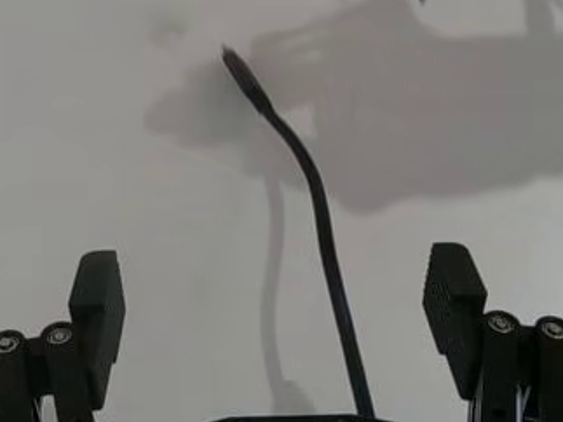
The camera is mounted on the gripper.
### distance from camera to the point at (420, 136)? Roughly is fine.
13 inches

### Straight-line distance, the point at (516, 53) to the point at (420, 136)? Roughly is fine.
3 inches

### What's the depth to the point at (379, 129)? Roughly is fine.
13 inches

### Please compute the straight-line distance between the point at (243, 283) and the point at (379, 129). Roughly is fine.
4 inches

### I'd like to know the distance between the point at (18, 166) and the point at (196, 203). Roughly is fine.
4 inches

